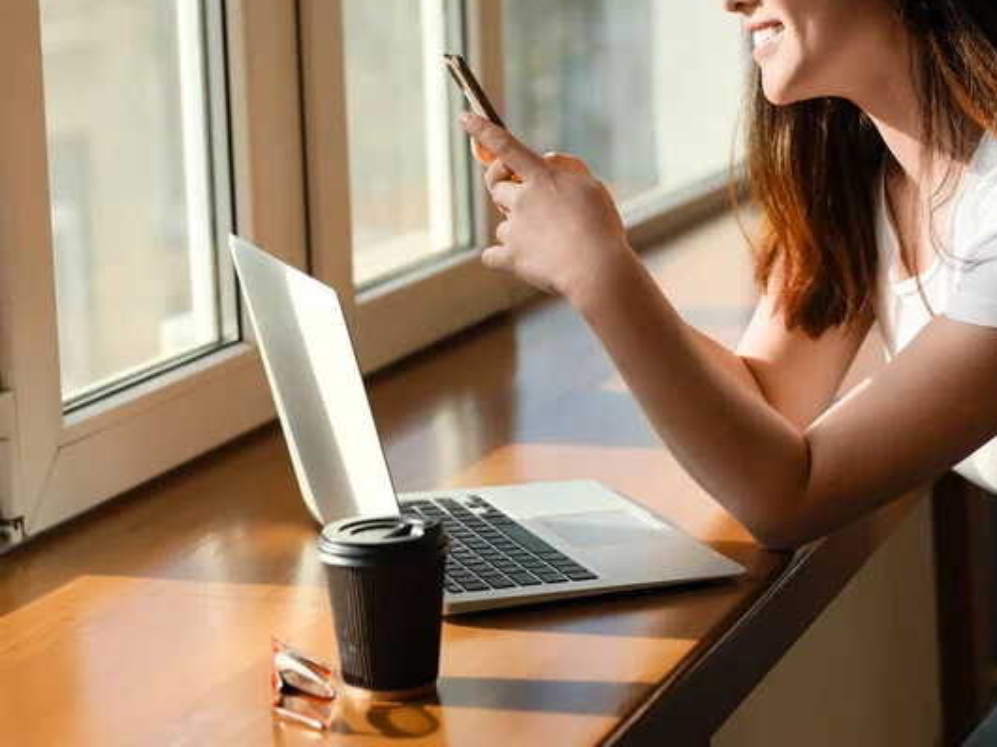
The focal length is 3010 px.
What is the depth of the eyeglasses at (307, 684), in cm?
228.2
